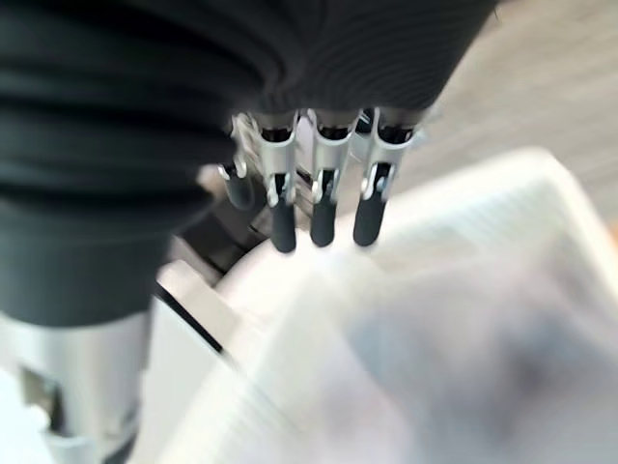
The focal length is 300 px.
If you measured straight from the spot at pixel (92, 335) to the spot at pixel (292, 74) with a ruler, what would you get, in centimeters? 6.9 cm.
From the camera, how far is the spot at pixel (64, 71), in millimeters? 41 mm.
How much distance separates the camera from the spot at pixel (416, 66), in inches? 2.8 in.
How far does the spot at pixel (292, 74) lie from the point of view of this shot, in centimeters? 6.8 cm.
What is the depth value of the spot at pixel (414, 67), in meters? 0.071 m.
